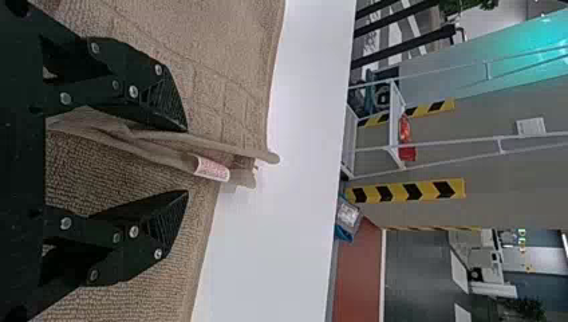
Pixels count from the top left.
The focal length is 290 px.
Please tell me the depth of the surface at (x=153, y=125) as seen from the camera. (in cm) 17.8 cm
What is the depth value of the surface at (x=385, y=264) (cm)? 275.4 cm
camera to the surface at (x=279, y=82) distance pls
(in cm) 32.7 cm
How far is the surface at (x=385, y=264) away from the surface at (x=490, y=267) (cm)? 622.2 cm
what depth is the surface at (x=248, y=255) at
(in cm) 25.6 cm
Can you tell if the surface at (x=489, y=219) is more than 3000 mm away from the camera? no
